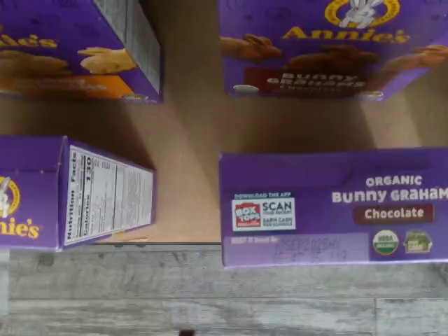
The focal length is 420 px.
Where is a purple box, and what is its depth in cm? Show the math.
Position in the image: (68, 194)
Edge pixels: (76, 244), (77, 142)
Size in pixels = sqrt((77 - 76)**2 + (244 - 142)**2) = 102 px
True size ~ 4.5 cm
Depth = focal length * true size / size in pixels = 420 * 4.5 / 102 = 18.5 cm
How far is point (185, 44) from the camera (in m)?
0.372
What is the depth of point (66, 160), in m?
0.172
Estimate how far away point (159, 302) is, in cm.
43.1
